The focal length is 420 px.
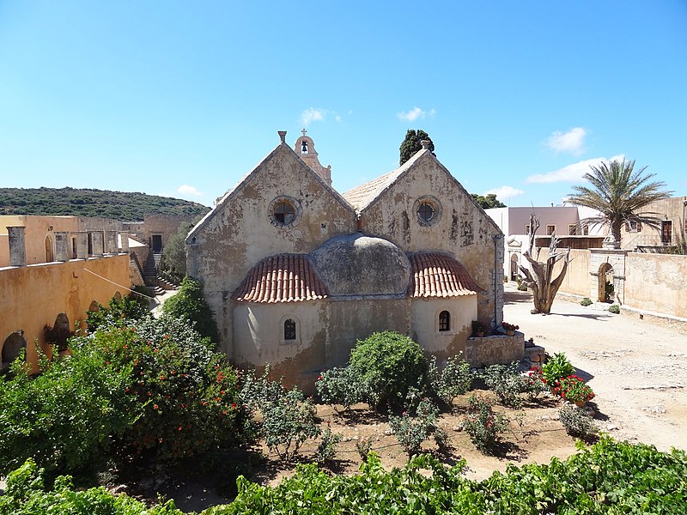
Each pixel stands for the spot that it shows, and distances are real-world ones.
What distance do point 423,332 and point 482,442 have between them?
4745mm

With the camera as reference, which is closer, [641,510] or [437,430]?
[641,510]

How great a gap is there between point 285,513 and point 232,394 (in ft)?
12.1

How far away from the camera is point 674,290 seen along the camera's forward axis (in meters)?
22.3

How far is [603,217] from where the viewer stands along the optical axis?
32.4 m

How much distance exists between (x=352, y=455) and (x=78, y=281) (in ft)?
42.1

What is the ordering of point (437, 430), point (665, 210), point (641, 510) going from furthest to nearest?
1. point (665, 210)
2. point (437, 430)
3. point (641, 510)

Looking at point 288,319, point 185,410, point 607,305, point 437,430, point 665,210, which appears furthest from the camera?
point 665,210

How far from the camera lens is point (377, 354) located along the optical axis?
11977mm

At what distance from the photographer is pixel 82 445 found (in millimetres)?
6758

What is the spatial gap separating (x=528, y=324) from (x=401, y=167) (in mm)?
12746

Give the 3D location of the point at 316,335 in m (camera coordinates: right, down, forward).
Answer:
(-0.89, 2.55, 13.65)

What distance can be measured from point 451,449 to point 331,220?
8.36m

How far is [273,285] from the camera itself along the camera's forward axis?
1345 centimetres

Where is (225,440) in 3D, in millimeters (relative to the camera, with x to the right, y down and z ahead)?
(-2479, 3850, 8734)

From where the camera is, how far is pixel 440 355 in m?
14.5

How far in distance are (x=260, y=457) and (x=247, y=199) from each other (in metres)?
8.23

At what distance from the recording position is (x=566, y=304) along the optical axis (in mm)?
29703

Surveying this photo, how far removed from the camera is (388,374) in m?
11.7

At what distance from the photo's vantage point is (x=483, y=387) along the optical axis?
47.1 feet

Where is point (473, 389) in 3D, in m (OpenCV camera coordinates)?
(4.48, 4.54, 14.32)

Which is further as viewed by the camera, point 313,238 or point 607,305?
point 607,305

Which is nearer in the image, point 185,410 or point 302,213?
point 185,410
